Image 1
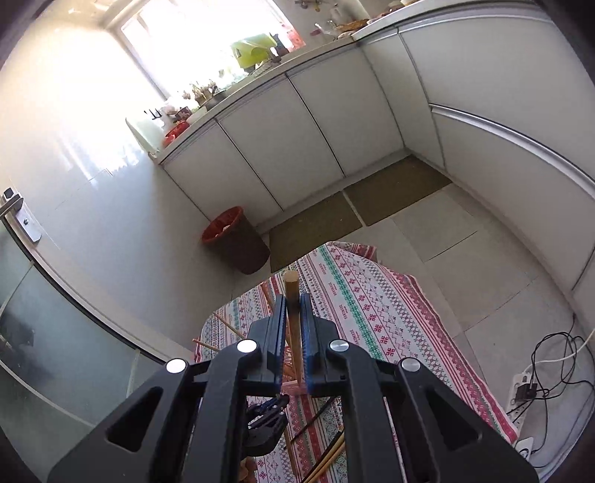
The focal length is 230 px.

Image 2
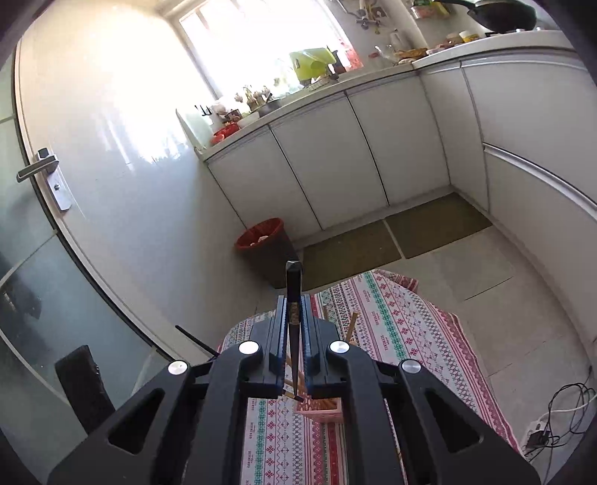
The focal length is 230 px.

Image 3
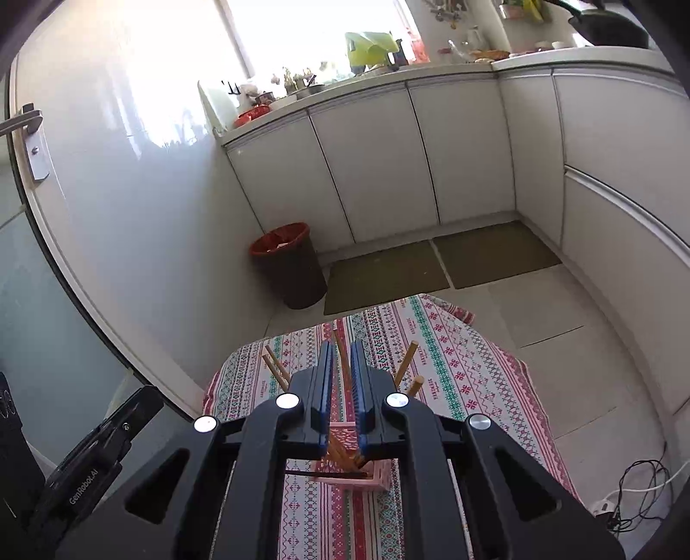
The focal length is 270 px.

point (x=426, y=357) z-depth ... 43.0 cm.
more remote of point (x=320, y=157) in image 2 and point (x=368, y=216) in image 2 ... Point (x=368, y=216) in image 2.
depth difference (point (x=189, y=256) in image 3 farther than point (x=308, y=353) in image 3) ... 20.2 cm.
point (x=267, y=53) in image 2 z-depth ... 122.5 cm.
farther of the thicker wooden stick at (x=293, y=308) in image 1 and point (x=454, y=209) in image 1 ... Point (x=454, y=209) in image 1.
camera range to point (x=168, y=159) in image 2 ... 84.7 cm.
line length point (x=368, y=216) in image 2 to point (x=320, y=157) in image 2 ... 42.5 cm.
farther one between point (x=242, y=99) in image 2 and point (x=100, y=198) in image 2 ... Point (x=242, y=99) in image 2.
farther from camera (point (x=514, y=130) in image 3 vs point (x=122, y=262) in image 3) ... Point (x=514, y=130) in image 3.
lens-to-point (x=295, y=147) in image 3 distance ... 97.1 cm.
